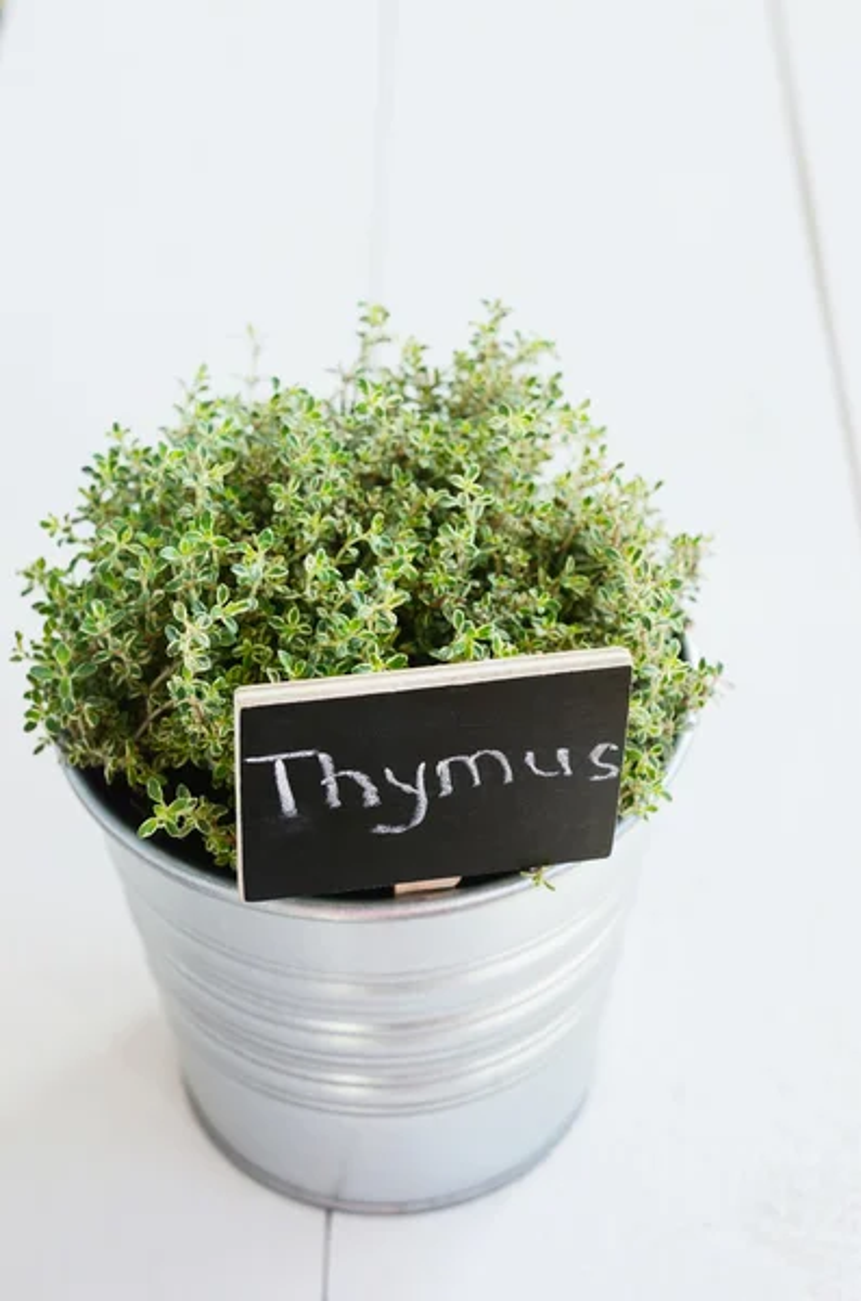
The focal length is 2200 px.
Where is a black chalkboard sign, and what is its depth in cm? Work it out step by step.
Position in the image: (428, 770)
Edge pixels: (241, 805), (623, 740)
Apparent span = √((623 − 241)² + (805 − 740)²) = 387 px
True span ≈ 7.8 cm
Distance = focal length × true span / apparent span = 2200 × 7.8 / 387 = 44.3 cm
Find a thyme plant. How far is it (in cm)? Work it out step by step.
Position in the image: (348, 564)
Edge pixels: (16, 649), (653, 493)
Apparent span = √((653 − 16)² + (649 − 493)²) = 656 px
True span ≈ 14.7 cm
Distance = focal length × true span / apparent span = 2200 × 14.7 / 656 = 49.3 cm
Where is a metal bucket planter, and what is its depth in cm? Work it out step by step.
Position in the image: (382, 1022)
Edge pixels: (165, 1005), (595, 1039)
Apparent span = √((595 − 165)² + (1039 − 1005)²) = 431 px
True span ≈ 10.0 cm
Distance = focal length × true span / apparent span = 2200 × 10.0 / 431 = 51.0 cm
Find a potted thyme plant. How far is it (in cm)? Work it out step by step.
Position in the image: (361, 593)
Edge pixels: (367, 313), (374, 1204)
Apparent span = √((374 − 367)² + (1204 − 313)²) = 891 px
True span ≈ 20.2 cm
Distance = focal length × true span / apparent span = 2200 × 20.2 / 891 = 49.9 cm
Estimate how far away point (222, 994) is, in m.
0.508
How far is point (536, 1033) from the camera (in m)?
0.529
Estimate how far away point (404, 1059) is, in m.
0.509
